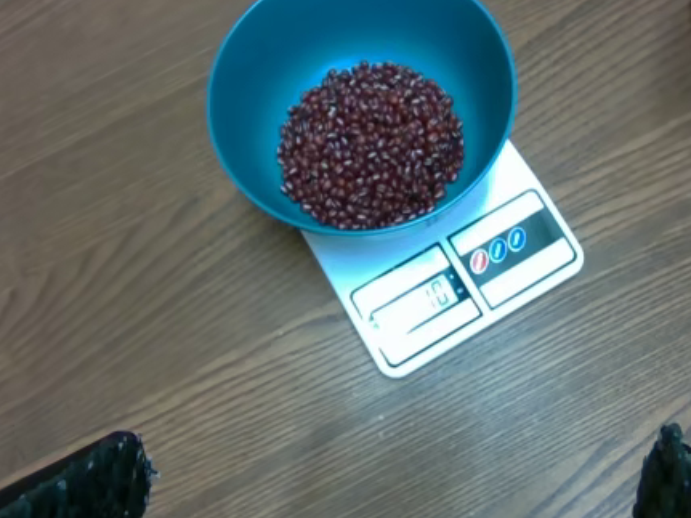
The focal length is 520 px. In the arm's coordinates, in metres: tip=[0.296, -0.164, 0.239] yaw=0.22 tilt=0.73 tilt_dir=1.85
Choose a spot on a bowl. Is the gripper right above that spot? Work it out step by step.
Bowl: pixel (308, 31)
Spot straight below the gripper: (418, 438)
Offset right in the image ≈ -0.067 m
Offset up in the image ≈ 0.246 m
Image right, in the arm's axes = (cos(yaw), sin(yaw)) = (cos(0.22), sin(0.22)) = (0.976, 0.218)
Image up, in the arm's axes = (-sin(yaw), cos(yaw)) = (-0.218, 0.976)
Move = offset right × image right + offset up × image up = -0.067 × (0.976, 0.218) + 0.246 × (-0.218, 0.976) = (-0.119, 0.225) m
New position = tip + move = (0.296, -0.164) + (-0.119, 0.225) = (0.177, 0.061) m
Length of the move = √((-0.119)² + 0.225²) = 0.255 m
Lined up (within 0.02 m)? 0.255 ≥ 0.02, so no
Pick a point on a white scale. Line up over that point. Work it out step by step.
White scale: pixel (428, 279)
Spot straight below the gripper: (418, 438)
Offset right in the image ≈ 0.008 m
Offset up in the image ≈ 0.098 m
Image right, in the arm's axes = (cos(yaw), sin(yaw)) = (cos(0.22), sin(0.22)) = (0.976, 0.218)
Image up, in the arm's axes = (-sin(yaw), cos(yaw)) = (-0.218, 0.976)
Move = offset right × image right + offset up × image up = 0.008 × (0.976, 0.218) + 0.098 × (-0.218, 0.976) = (-0.014, 0.097) m
New position = tip + move = (0.296, -0.164) + (-0.014, 0.097) = (0.282, -0.067) m
Length of the move = √((-0.014)² + 0.097²) = 0.098 m
Lined up already (within 0.02 m)? 0.098 ≥ 0.02, so no
